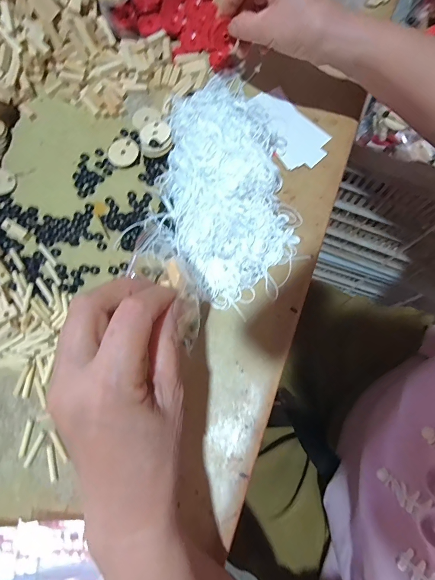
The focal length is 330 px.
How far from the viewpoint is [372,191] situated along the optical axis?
54.0 centimetres

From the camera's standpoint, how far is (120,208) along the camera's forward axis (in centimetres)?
36.3

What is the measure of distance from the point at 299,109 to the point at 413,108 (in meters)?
0.126

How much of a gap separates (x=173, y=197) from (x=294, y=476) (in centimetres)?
36.9

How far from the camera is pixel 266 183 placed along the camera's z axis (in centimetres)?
34.3

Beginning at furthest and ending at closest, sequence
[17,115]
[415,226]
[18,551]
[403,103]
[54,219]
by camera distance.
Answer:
[415,226] > [17,115] > [54,219] > [403,103] > [18,551]

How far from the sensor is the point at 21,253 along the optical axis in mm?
351

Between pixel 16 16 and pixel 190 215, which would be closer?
pixel 190 215

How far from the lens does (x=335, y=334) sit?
0.455 meters

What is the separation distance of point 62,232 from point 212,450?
0.270 meters

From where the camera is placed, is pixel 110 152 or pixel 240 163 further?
pixel 110 152

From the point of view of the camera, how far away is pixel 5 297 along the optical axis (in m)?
0.327

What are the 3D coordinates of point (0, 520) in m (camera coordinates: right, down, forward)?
(-0.185, 0.197, 0.282)

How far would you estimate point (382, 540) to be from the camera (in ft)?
0.823

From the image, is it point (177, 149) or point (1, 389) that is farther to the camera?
point (177, 149)

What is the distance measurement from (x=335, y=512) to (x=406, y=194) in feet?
1.473

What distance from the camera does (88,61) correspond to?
40.4cm

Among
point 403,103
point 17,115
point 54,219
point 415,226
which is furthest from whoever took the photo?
point 415,226

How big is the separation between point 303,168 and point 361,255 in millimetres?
427

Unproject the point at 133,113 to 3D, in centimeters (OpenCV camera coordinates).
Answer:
(-10.2, -21.4, 40.0)

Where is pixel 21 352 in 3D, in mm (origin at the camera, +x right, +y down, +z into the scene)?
(-186, 59, 314)

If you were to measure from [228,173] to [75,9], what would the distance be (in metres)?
0.266

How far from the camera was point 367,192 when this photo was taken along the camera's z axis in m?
0.545
